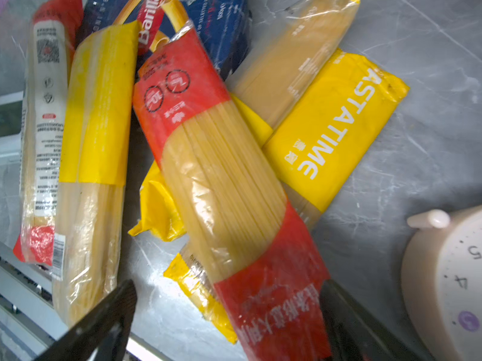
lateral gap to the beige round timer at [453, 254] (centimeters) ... right by 15.1
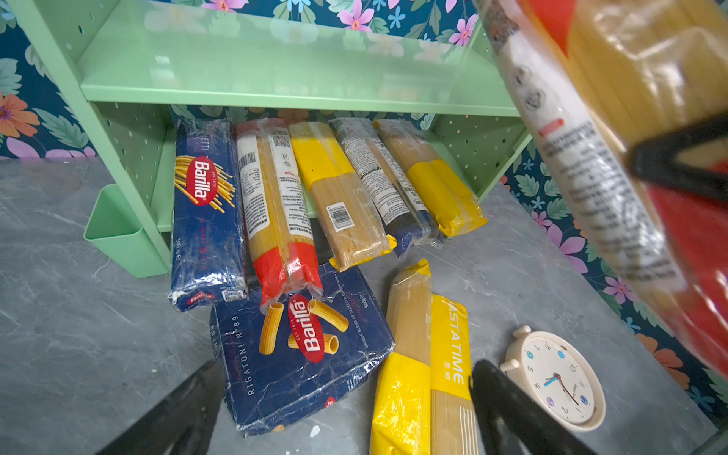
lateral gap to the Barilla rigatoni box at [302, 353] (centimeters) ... left by 5.4
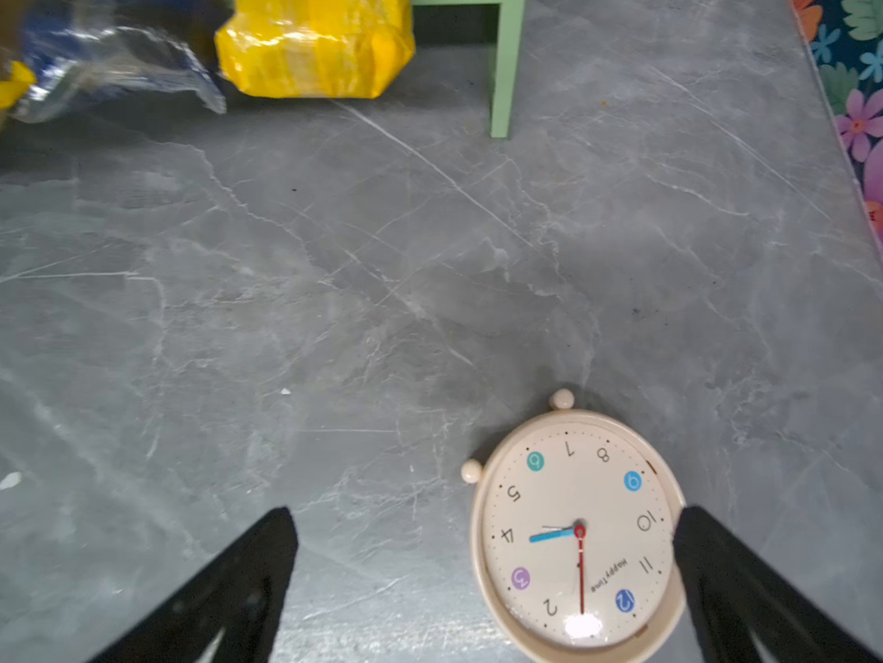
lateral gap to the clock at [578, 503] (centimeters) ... right by 5.9
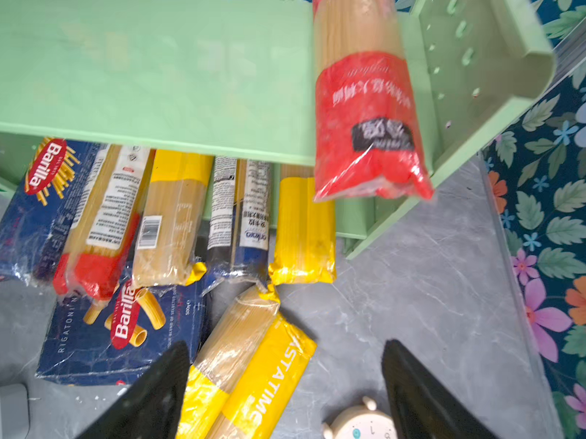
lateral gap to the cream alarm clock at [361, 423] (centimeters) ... right by 10.7
